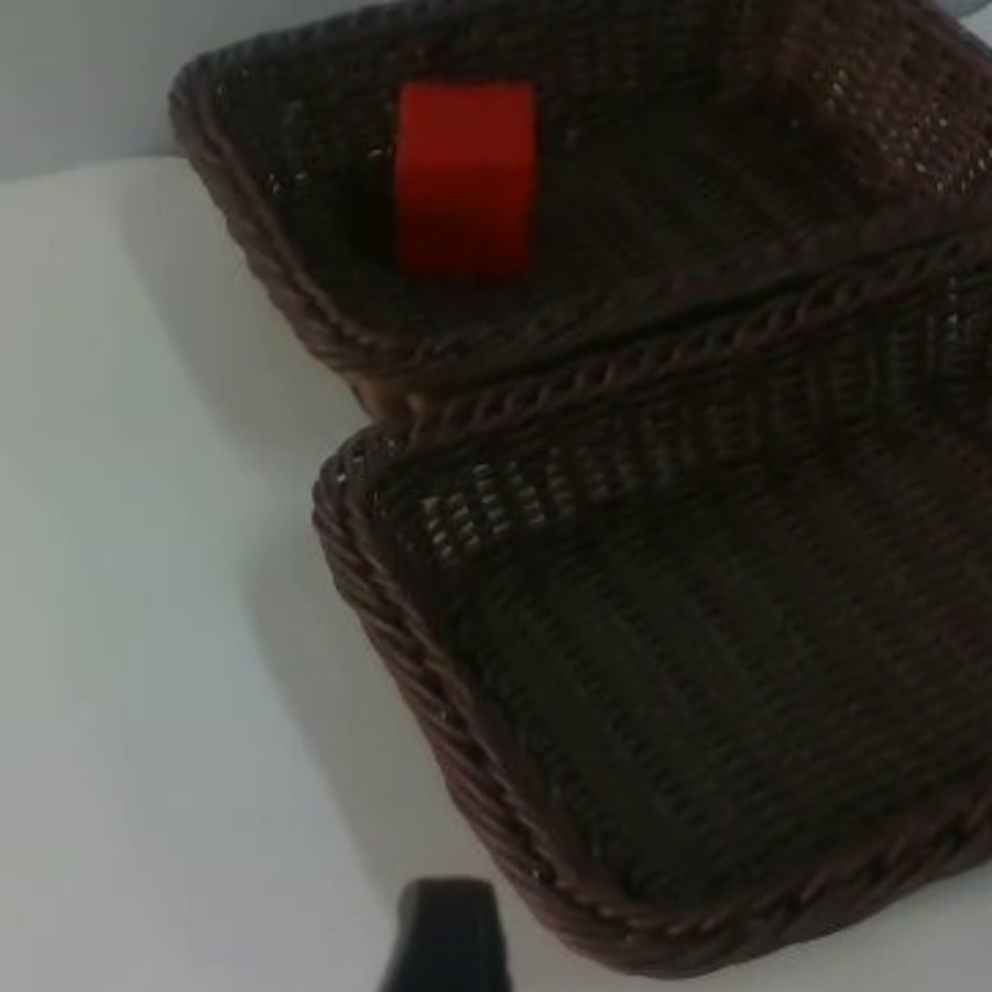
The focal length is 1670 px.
How wide is the red cube where the fingers would close on it?
=> approximately 2.0 inches
What depth would a depth sensor at the camera report for the red cube?
=> approximately 23.0 inches
